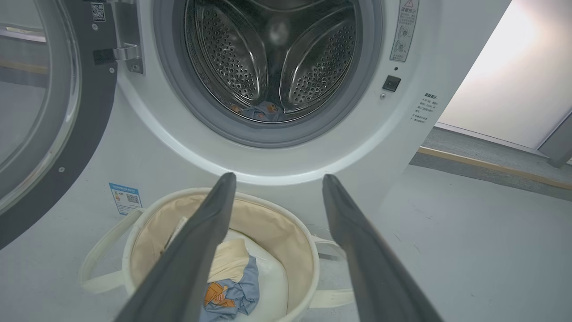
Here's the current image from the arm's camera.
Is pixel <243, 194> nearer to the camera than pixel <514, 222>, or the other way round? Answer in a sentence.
Of pixel <514, 222> and pixel <243, 194>, the camera is closer to pixel <243, 194>.

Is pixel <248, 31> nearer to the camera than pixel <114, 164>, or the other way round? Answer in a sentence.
Of pixel <114, 164> and pixel <248, 31>, the camera is closer to pixel <248, 31>.

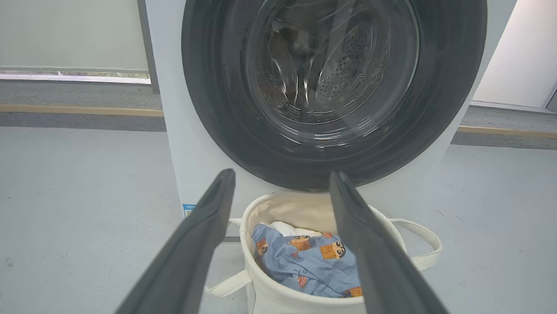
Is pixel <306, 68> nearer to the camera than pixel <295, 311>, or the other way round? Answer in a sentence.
Of pixel <295, 311> and pixel <306, 68>, the camera is closer to pixel <295, 311>.

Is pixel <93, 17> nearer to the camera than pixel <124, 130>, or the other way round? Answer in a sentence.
Of pixel <124, 130> and pixel <93, 17>, the camera is closer to pixel <93, 17>.

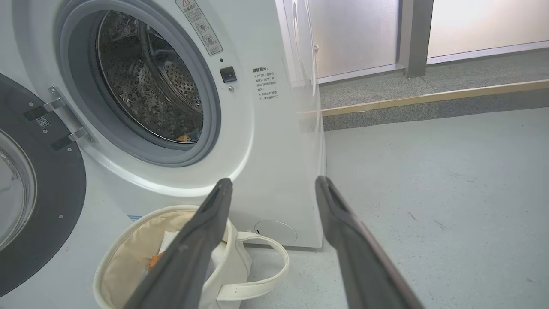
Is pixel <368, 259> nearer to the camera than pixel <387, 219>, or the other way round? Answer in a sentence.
Of pixel <387, 219> and pixel <368, 259>, the camera is closer to pixel <368, 259>.

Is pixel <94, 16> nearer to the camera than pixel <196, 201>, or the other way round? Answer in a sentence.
Of pixel <196, 201> and pixel <94, 16>, the camera is closer to pixel <94, 16>.

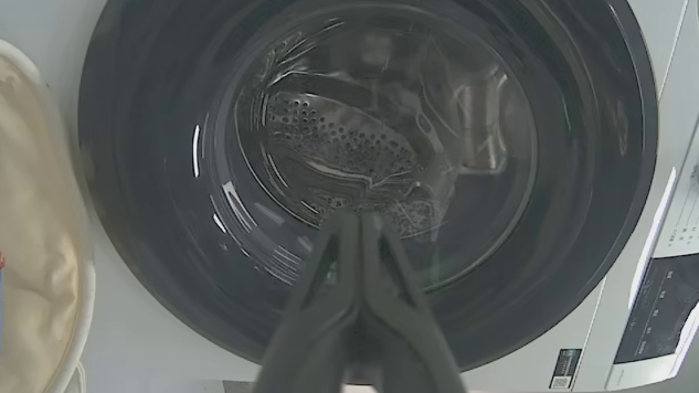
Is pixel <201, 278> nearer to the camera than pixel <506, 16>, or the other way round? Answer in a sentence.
Of pixel <506, 16> and pixel <201, 278>, the camera is closer to pixel <506, 16>.

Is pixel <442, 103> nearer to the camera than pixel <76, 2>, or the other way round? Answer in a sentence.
Of pixel <76, 2> and pixel <442, 103>, the camera is closer to pixel <76, 2>.

